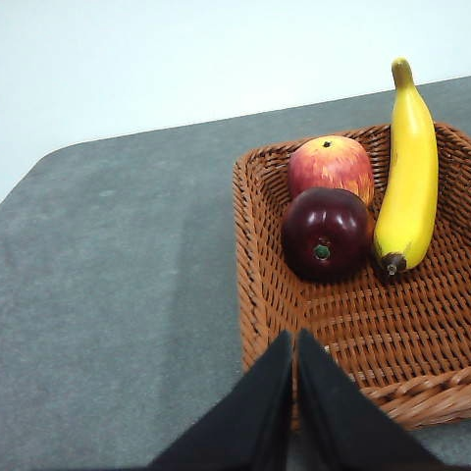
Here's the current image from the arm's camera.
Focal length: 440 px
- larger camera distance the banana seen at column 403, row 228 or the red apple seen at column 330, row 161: the red apple
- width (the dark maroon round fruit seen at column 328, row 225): 2.4 in
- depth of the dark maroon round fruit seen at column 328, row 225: 11.3 in
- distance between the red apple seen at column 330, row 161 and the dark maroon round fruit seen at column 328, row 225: 2.8 in
